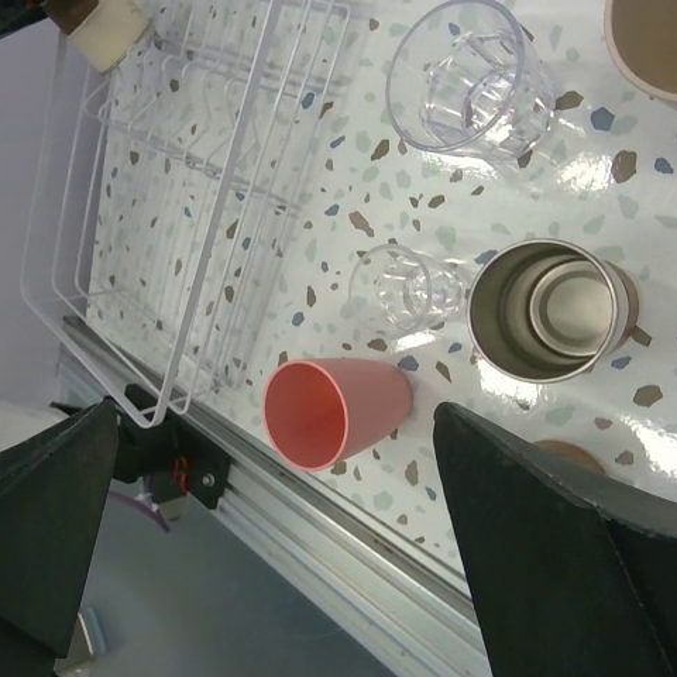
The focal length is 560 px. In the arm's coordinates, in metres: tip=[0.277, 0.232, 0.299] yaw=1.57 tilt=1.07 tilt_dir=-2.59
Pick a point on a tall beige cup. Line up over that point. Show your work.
Tall beige cup: at (660, 41)
Spot straight below the gripper: (556, 367)
Error right in the picture: about 0.052 m
Error up in the picture: about 0.157 m
Picture right, in the arm's axes = (cos(yaw), sin(yaw)) = (cos(1.57), sin(1.57)) = (0.001, 1.000)
Picture up, in the arm's axes = (-sin(yaw), cos(yaw)) = (-1.000, 0.001)
Move = error right * picture right + error up * picture up = 0.052 * (0.001, 1.000) + 0.157 * (-1.000, 0.001) = (-0.157, 0.052) m
Goal = tip + move = (0.277, 0.232) + (-0.157, 0.052) = (0.120, 0.284) m
Distance to move = sqrt((-0.157)^2 + 0.052^2) = 0.165 m
Lined up before the move (within 0.02 m)? 0.165 >= 0.02, so no
